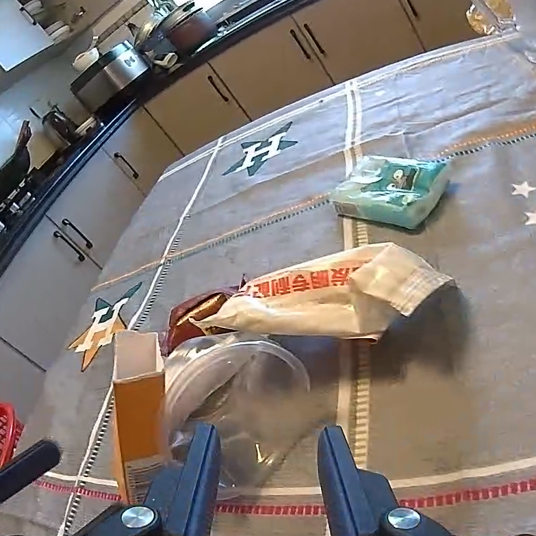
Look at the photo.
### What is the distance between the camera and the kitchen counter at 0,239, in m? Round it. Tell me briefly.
The kitchen counter at 0,239 lies at roughly 1.06 m from the camera.

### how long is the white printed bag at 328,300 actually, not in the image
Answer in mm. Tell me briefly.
Measured along its longest side, the white printed bag at 328,300 is about 101 mm.

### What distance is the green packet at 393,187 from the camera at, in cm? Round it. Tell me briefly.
The green packet at 393,187 has a depth from the camera of 26 cm.

